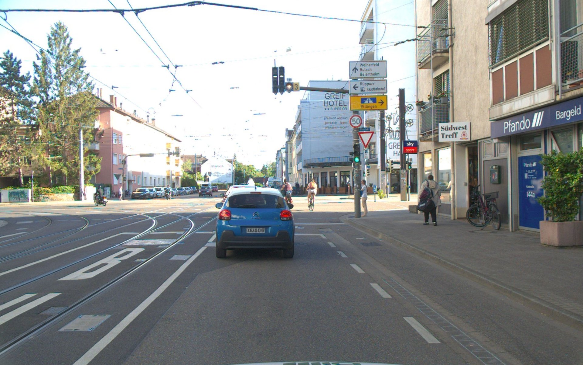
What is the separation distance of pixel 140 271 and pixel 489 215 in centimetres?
1020

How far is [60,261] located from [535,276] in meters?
9.05

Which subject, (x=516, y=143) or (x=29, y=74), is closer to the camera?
(x=516, y=143)

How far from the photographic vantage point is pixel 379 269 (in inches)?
366

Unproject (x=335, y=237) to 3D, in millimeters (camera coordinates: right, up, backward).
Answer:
(1223, -1724, -15397)

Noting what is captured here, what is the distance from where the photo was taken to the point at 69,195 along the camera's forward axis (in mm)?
57424

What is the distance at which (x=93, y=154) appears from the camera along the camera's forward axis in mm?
61821

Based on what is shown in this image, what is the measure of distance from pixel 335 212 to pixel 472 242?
1525 cm

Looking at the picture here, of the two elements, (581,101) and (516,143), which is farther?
(516,143)

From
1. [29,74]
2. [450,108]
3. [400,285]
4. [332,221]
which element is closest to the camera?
[400,285]

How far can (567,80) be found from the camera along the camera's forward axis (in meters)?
10.1

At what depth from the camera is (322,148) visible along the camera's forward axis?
72845mm

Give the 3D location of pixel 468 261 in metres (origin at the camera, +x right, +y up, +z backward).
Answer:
(3.15, -1.42, -8.98)

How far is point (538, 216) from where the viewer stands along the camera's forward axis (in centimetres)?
1247

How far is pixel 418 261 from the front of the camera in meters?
9.88

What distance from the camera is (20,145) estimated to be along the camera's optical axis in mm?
57400

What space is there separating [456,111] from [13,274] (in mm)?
14404

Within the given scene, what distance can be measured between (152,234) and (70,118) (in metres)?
52.5

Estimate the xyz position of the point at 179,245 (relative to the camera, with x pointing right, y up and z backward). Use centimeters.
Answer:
(-301, -161, -1262)

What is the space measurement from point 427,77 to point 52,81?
53290mm

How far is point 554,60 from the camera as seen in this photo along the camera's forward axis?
34.4 ft

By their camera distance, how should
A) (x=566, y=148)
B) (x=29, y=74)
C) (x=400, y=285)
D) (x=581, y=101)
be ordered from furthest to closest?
(x=29, y=74), (x=566, y=148), (x=581, y=101), (x=400, y=285)

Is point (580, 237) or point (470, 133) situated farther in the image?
point (470, 133)
